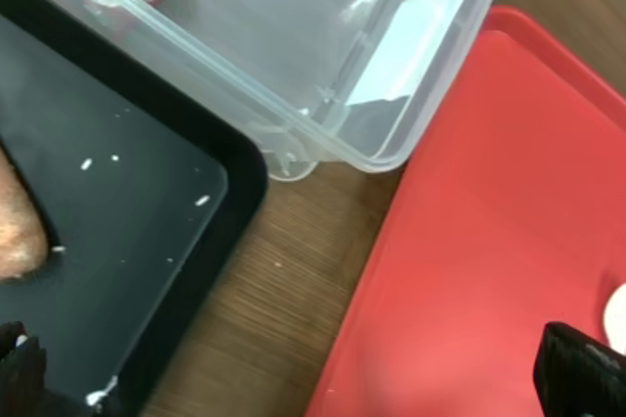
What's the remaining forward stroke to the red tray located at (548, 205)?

28.1 cm

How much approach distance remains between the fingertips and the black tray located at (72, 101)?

19.0 cm

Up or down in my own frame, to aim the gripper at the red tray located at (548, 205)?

Down

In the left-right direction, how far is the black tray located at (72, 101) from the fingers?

11.3 cm to the left

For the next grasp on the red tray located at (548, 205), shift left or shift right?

Right

